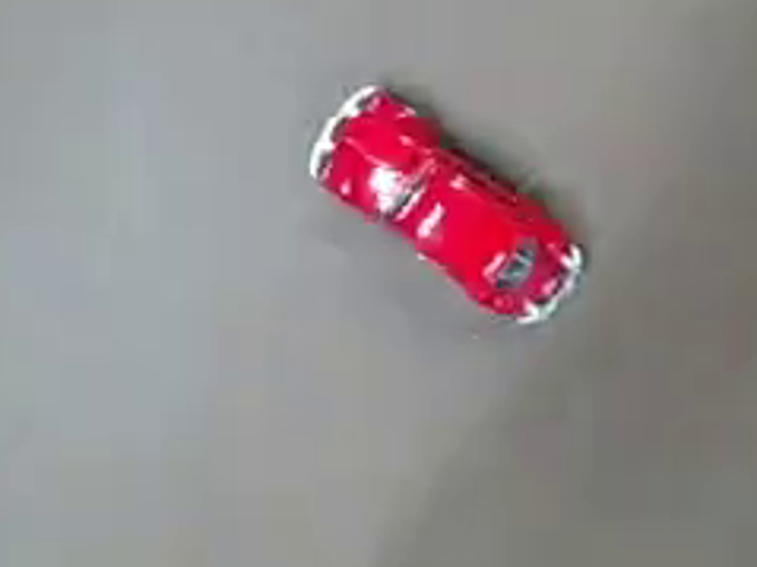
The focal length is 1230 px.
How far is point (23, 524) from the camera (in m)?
0.530
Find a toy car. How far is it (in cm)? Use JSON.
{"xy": [451, 204], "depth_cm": 47.2}
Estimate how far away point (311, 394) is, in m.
0.518
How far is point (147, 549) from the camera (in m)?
0.531
